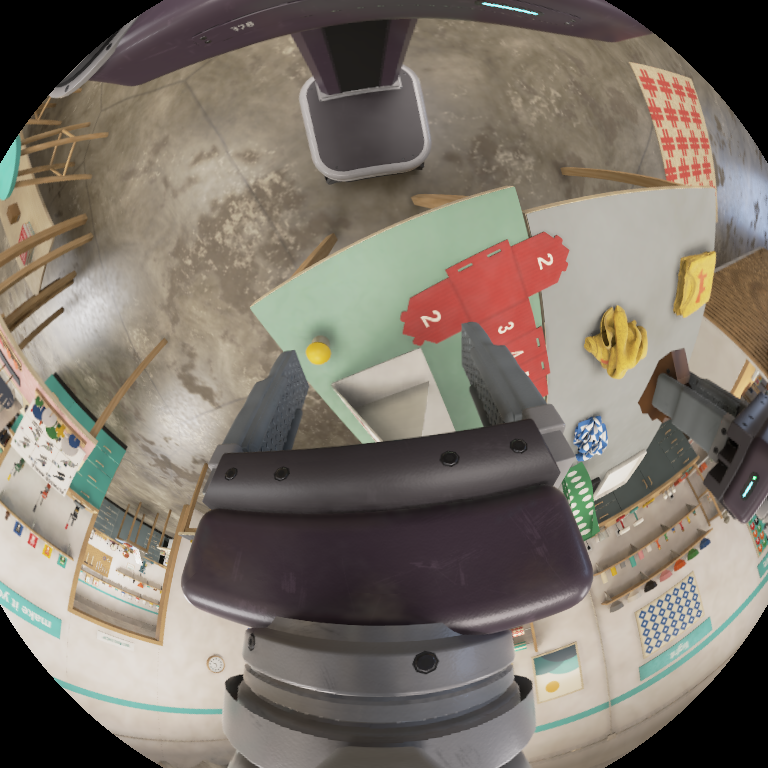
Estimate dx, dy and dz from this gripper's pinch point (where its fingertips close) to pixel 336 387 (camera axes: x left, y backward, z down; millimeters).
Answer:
(94, -385, 23)

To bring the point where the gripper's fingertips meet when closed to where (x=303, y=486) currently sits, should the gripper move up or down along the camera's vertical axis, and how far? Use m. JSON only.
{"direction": "down", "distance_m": 0.041}

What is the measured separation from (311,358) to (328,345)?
0.044 metres

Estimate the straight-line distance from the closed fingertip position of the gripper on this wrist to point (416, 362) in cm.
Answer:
36.2

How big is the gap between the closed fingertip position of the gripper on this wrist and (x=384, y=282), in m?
0.291

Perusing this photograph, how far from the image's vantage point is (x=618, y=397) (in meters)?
0.636

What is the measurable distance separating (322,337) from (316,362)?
0.160 feet

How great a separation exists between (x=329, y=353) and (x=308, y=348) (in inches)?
1.45

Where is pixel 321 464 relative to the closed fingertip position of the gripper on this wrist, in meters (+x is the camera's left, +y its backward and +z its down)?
(0.014, 0.087, 0.037)

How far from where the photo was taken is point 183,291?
1.092 metres

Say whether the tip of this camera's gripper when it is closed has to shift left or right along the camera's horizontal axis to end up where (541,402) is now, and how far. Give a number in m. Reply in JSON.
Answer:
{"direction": "right", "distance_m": 0.057}

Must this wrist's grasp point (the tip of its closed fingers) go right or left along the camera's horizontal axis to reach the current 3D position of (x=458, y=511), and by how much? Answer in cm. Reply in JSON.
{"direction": "right", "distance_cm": 1.8}

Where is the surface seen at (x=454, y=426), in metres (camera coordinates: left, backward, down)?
(-0.176, -0.645, 0.106)

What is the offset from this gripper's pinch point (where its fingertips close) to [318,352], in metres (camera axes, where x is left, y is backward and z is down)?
(0.105, -0.275, -0.036)

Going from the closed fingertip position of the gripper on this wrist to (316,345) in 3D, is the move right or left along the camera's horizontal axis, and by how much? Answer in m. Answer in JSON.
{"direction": "left", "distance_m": 0.109}

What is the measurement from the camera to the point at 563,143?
2.243 ft

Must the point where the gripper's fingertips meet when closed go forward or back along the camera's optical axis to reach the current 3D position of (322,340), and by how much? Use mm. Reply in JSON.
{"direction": "forward", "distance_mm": 299}

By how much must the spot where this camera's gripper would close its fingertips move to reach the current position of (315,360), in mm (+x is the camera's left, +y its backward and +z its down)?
(112, -282, -23)

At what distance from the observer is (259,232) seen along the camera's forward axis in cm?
97.5

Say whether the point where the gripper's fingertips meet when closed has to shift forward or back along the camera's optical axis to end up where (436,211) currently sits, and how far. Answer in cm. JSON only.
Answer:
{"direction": "forward", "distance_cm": 17.9}
